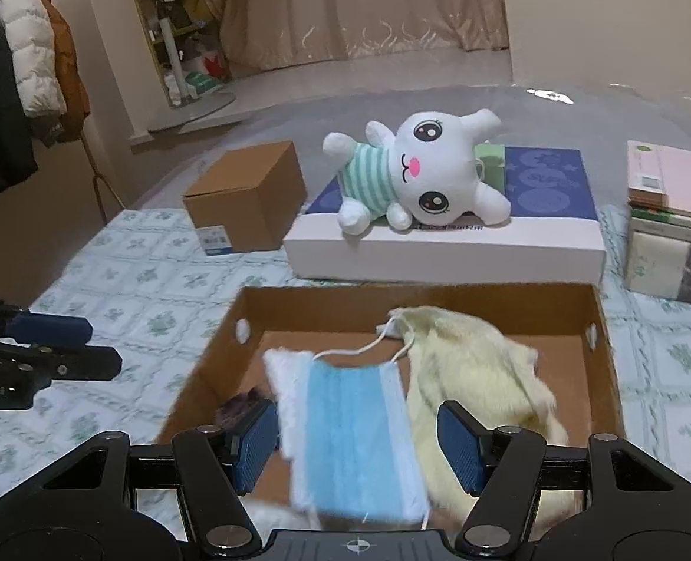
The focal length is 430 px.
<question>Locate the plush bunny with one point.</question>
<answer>x=418, y=174</answer>
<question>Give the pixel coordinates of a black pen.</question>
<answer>Not in frame</answer>
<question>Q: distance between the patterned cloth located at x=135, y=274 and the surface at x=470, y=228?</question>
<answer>49.8 cm</answer>
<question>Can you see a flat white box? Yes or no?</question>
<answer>Yes</answer>
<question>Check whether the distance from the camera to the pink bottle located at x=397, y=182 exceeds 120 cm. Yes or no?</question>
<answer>Not visible</answer>
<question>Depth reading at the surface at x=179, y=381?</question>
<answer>43.5 cm</answer>
